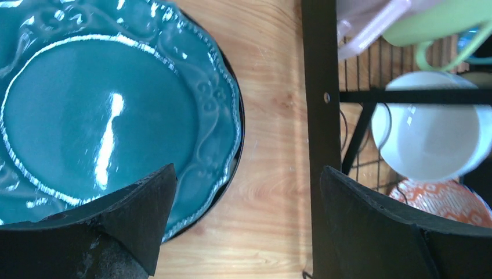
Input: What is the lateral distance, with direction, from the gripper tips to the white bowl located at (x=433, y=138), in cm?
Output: right: 20.5 centimetres
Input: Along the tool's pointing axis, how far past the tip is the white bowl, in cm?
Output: 9.8 centimetres
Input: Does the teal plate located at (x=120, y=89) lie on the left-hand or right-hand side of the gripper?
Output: left
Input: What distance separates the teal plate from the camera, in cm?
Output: 19.4 centimetres
